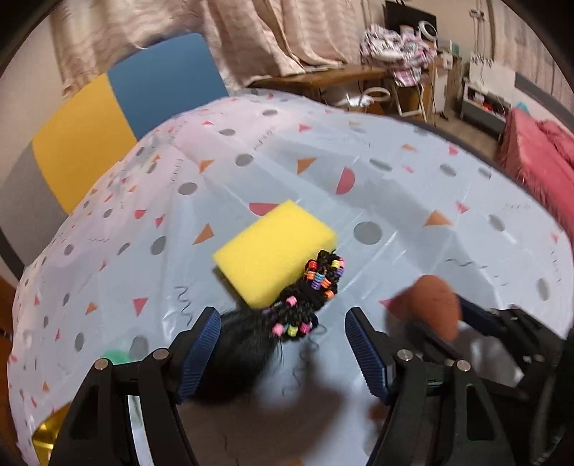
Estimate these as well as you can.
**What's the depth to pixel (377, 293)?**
18.5 centimetres

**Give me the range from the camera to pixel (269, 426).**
13.3 centimetres

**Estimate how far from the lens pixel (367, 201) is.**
24.0 centimetres

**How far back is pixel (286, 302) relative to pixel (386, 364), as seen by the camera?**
9.5 centimetres

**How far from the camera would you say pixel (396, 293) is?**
18.0 centimetres

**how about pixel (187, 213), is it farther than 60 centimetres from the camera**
no

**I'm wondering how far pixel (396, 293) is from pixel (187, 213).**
27.0 centimetres

